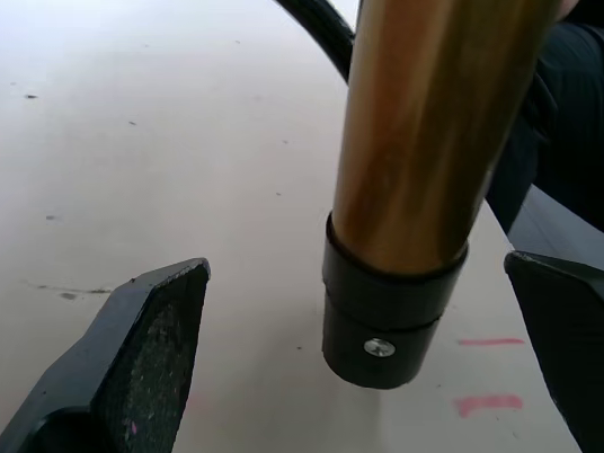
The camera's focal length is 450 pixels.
Q: Distance between the spot at pixel (x=141, y=370) and the spot at pixel (x=433, y=133) please
Answer in cm. Return JSON.
A: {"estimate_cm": 5.6}
Q: I want the one farther from the camera, the spot at pixel (x=489, y=396) or the spot at pixel (x=433, y=133). Return JSON.
A: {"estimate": "spot at pixel (x=489, y=396)"}
Q: Measure the straight-line distance from the pump at pixel (x=429, y=124) to the spot at pixel (x=489, y=396). Answer in cm. Return JSON.
A: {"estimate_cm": 9.1}
Q: Can you see whether the spot at pixel (x=141, y=370) or the spot at pixel (x=326, y=42) is farther from the camera? Return JSON.
A: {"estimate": "spot at pixel (x=326, y=42)"}
Q: What's the z-distance of the pump at pixel (x=429, y=124) from the camera, in cm? Return JSON.
A: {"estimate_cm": 6.3}
Q: How far from the camera would you say the spot at pixel (x=360, y=148) is, in cm? Return JSON.
A: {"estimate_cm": 6.9}
